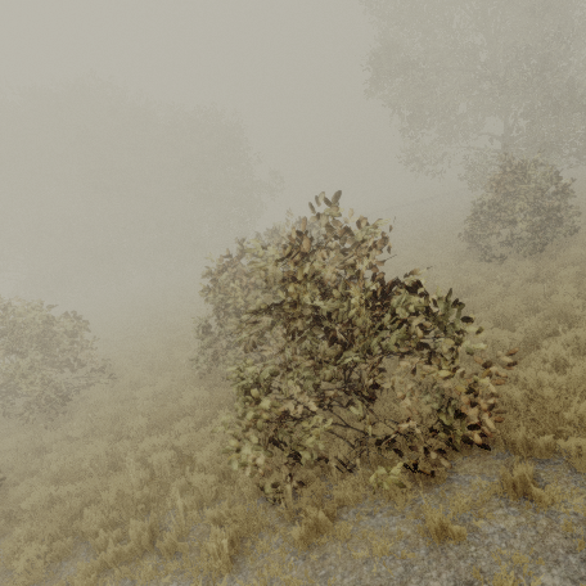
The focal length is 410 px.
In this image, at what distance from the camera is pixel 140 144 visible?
34.1 meters

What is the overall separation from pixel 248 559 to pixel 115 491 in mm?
2474

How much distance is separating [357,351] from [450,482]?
205 cm

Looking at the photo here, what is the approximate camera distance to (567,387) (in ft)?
19.4

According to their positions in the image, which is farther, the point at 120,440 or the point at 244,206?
the point at 244,206

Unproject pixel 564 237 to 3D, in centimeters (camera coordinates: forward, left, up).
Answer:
(1328, -882, 176)

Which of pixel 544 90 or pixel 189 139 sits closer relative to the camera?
pixel 544 90

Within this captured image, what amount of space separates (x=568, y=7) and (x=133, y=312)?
94.6ft

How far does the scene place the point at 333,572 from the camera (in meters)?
4.26

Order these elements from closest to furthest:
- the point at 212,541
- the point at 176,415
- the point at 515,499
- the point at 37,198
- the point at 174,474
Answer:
the point at 515,499 < the point at 212,541 < the point at 174,474 < the point at 176,415 < the point at 37,198

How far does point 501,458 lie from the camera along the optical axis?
17.3ft

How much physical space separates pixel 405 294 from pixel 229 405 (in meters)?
5.56

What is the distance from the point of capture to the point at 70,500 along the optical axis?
6801 mm

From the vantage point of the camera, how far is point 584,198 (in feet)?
69.0

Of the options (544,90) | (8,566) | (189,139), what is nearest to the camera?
(8,566)

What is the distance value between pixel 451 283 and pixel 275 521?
28.4 ft

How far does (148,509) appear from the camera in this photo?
6384 mm

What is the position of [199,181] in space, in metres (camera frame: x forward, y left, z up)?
(29.44, 6.47, 7.63)

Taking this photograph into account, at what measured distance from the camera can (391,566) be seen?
415cm

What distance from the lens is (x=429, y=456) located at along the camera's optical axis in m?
5.13

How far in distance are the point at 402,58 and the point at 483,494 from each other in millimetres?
25121

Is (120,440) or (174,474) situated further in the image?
(120,440)
